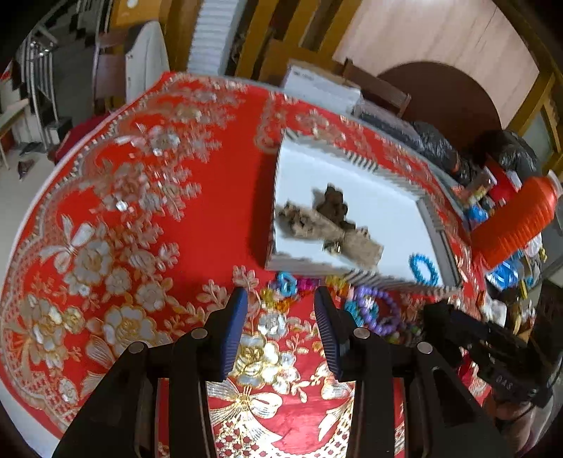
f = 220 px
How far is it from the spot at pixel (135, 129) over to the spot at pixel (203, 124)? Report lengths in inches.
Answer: Somewhere around 4.8 in.
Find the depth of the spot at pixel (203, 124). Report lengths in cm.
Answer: Somewhere near 32.2 cm.
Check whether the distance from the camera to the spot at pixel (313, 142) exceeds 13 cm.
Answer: yes
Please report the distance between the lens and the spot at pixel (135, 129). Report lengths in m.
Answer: That's 0.268 m.
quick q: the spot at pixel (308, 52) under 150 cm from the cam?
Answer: yes
